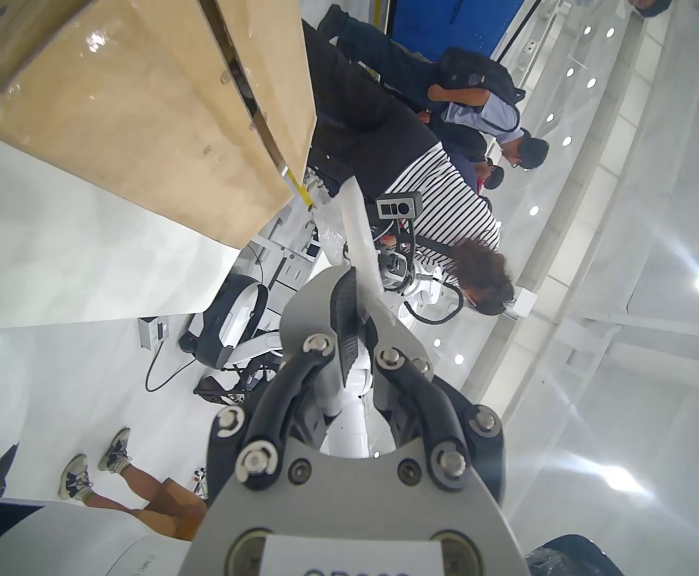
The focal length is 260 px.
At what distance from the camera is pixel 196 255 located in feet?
1.847

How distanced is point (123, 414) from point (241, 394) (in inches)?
45.76

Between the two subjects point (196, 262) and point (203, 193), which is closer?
point (203, 193)

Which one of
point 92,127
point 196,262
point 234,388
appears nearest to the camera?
point 92,127

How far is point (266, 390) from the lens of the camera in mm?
80

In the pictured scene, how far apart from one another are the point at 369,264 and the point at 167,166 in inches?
7.07

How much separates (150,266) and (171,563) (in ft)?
1.495

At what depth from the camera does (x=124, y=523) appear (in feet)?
1.223

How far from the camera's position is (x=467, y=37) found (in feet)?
6.627

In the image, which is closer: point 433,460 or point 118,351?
point 433,460

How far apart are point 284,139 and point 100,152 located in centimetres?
19.6

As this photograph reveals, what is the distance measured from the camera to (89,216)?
309 mm

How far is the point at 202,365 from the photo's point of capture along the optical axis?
245.7 cm

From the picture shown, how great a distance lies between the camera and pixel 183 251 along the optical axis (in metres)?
0.519

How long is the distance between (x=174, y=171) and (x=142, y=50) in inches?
3.47

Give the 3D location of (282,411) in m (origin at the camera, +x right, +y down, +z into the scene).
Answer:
(-0.020, 0.034, 0.072)

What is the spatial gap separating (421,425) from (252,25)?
0.867ft

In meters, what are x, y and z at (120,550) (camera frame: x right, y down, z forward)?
(-0.338, 0.376, 0.326)

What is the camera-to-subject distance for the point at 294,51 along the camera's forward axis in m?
0.254

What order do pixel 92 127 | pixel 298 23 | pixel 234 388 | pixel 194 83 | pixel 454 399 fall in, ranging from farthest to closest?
pixel 234 388
pixel 298 23
pixel 194 83
pixel 92 127
pixel 454 399

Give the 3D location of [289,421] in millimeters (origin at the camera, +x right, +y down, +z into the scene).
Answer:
(-18, 37, 71)

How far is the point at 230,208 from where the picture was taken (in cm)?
29.6

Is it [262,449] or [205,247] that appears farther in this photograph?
[205,247]
